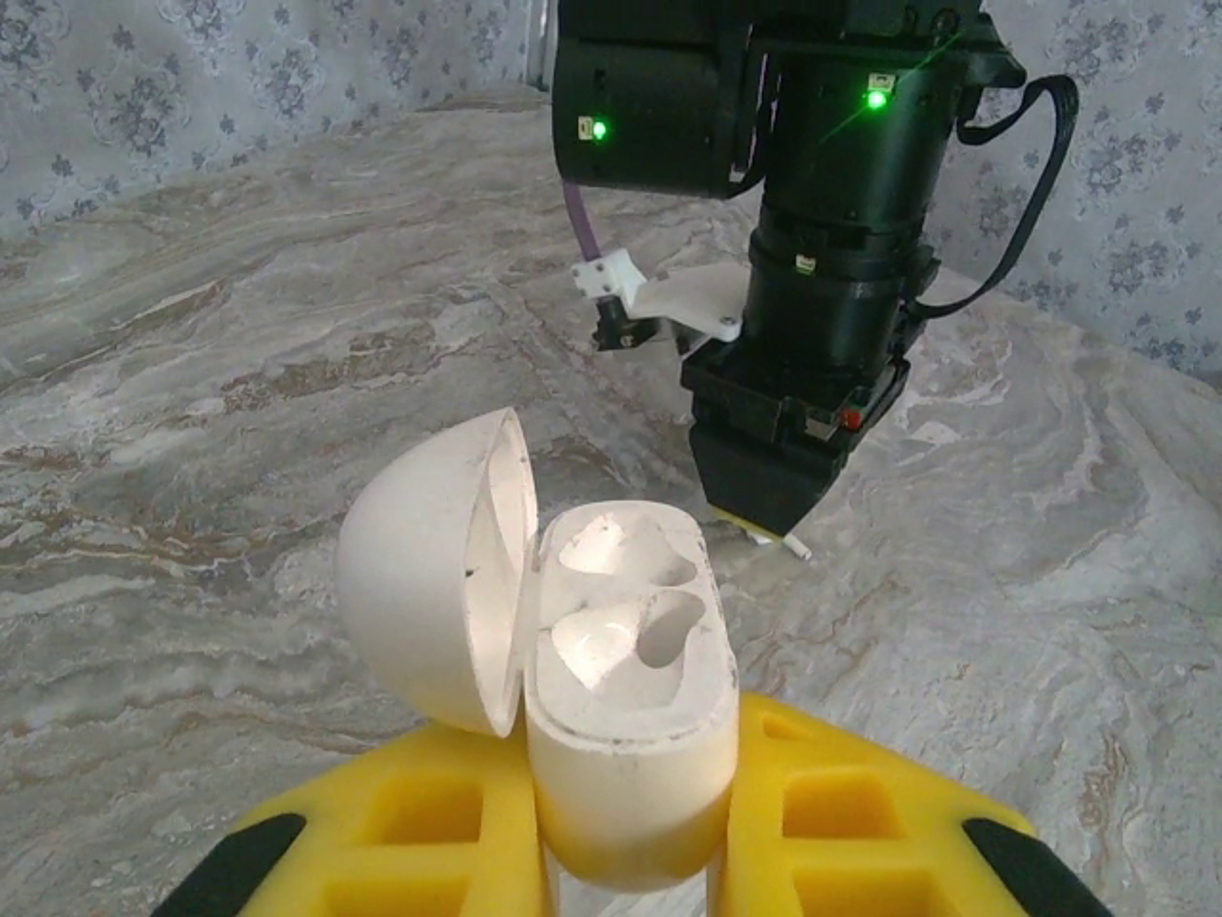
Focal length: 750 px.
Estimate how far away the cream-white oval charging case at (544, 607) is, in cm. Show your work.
Actual span: about 4.4 cm
Edge pixels: (397, 459), (729, 794)
Span in pixels = sqrt((729 - 397)^2 + (794 - 459)^2) = 472 px
Distance = focal length * actual span / span in pixels = 750 * 4.4 / 472 = 7.0 cm
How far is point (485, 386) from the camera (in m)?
0.410
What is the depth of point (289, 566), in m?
0.309
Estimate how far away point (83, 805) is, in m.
0.235
